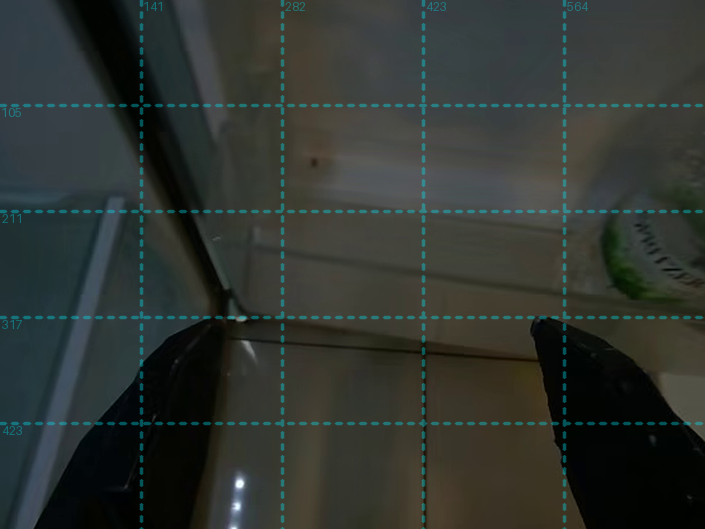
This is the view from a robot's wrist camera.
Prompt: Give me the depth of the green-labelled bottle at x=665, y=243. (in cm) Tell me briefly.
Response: Roughly 20.2 cm from the viewpoint.

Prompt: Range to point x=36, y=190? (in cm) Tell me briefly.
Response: Looks like 27.0 cm.

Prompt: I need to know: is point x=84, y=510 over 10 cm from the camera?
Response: No.

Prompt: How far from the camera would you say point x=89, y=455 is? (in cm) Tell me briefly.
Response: Around 6.9 cm.

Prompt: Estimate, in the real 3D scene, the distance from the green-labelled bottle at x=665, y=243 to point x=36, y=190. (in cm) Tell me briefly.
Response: Close to 30.7 cm.

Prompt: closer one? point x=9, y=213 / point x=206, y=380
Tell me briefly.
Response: Point x=206, y=380 is in front.

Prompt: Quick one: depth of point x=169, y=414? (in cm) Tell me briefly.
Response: It's about 7.7 cm away.

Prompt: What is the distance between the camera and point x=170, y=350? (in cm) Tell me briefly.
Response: 8.8 cm, roughly.

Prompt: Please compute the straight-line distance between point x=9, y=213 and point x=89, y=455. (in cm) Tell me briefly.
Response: Approximately 25.4 cm.

